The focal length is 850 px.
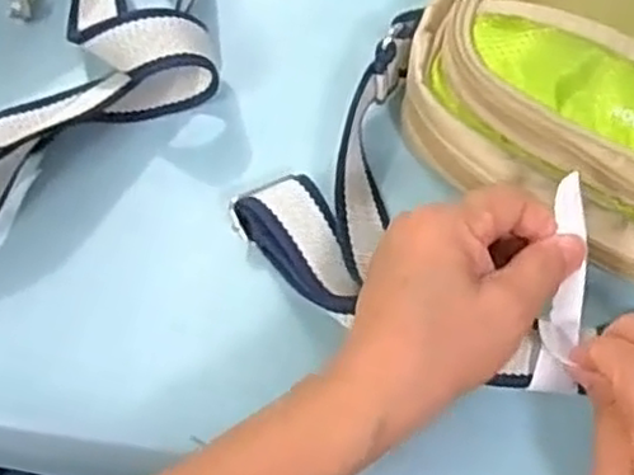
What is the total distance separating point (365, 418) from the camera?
0.302 meters

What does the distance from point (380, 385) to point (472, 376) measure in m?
0.033

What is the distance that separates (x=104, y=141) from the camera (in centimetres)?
43.1

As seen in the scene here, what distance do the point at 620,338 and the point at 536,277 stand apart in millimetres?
41

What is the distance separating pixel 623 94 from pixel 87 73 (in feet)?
0.885

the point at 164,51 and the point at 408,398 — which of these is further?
the point at 164,51

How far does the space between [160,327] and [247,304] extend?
0.040m

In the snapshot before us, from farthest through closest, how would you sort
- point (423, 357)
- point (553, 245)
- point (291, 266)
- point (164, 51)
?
point (164, 51), point (291, 266), point (553, 245), point (423, 357)

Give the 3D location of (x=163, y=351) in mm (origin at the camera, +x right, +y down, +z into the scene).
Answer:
(-69, 51, 387)

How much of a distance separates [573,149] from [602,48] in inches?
1.75

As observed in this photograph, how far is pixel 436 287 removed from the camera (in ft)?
0.993

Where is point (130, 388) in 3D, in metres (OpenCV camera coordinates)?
(-0.083, 0.067, 0.381)

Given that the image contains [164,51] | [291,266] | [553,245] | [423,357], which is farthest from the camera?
[164,51]

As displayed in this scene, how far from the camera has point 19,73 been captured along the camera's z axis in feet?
1.514

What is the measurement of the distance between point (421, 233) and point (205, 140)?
16.2cm

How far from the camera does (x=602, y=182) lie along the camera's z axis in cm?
37.0

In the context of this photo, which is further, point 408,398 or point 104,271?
point 104,271

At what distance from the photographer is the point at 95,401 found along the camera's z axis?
1.244ft

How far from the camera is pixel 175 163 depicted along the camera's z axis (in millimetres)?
429

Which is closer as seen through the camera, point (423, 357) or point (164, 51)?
point (423, 357)

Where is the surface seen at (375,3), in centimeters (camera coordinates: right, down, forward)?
(3.2, -12.8, 46.6)

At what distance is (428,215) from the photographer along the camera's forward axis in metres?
0.315

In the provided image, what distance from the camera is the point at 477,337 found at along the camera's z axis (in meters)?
0.302
